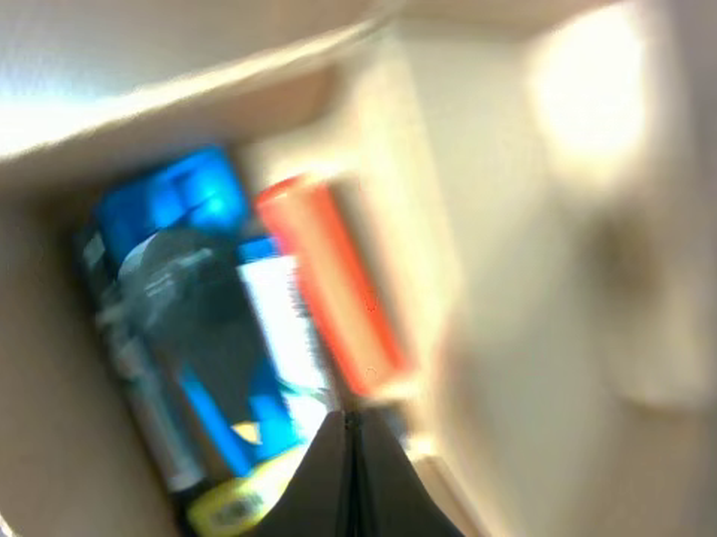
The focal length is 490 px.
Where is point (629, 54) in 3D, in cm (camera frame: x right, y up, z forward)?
(13.1, 10.3, 23.2)

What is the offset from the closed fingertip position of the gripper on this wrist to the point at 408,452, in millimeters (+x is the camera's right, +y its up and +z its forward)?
(26, -56, 142)

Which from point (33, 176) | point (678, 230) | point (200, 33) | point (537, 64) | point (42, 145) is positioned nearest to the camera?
point (42, 145)

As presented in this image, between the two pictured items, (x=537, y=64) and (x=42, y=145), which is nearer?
(x=42, y=145)

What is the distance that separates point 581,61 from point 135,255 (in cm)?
22.4

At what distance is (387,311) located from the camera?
0.708 ft

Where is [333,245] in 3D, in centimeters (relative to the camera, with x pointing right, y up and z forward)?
(-1.0, 0.9, 19.4)

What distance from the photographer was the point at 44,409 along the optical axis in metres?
0.162

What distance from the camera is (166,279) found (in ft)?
0.615

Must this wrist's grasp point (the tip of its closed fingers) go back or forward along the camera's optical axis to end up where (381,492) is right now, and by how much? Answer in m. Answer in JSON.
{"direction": "back", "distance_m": 0.032}

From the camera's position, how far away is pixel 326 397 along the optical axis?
0.673 feet

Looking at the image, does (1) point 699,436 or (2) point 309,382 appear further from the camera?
(1) point 699,436

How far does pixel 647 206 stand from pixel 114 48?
0.273 m

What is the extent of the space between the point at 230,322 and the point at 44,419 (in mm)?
71

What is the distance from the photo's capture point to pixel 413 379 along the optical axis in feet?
0.733

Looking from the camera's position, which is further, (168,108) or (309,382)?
(309,382)

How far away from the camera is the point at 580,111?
24.0 centimetres

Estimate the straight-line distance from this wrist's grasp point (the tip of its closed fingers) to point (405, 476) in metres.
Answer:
0.029

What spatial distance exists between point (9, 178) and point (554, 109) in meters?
0.230

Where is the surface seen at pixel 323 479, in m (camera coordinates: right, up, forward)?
(-0.005, -0.029, 0.066)

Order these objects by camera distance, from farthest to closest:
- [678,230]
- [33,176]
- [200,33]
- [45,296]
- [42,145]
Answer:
1. [678,230]
2. [200,33]
3. [45,296]
4. [33,176]
5. [42,145]

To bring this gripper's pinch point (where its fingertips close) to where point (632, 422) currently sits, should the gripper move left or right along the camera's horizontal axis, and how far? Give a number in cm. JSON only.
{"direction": "right", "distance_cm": 15.4}

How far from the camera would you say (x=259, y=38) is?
0.218 metres

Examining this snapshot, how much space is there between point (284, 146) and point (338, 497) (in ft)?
0.608

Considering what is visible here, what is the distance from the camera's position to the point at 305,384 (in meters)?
0.202

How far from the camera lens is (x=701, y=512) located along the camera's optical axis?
0.950 ft

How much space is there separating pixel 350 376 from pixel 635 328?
0.545 ft
